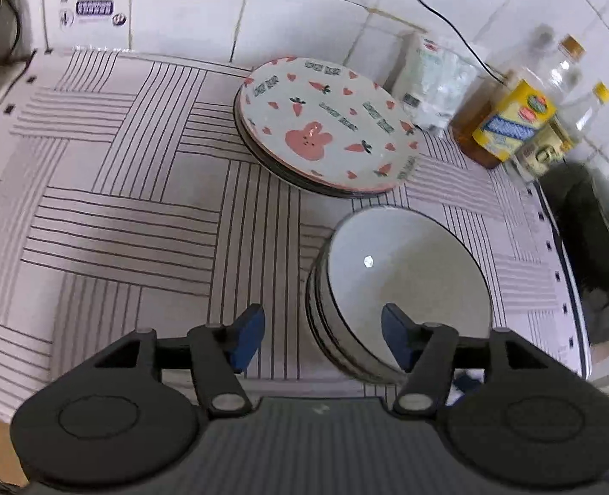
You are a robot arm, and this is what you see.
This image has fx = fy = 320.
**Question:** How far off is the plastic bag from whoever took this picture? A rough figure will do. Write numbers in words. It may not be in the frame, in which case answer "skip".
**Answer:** three hundred forty-four millimetres

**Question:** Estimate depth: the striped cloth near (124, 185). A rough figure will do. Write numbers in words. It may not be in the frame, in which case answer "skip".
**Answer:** two hundred forty-seven millimetres

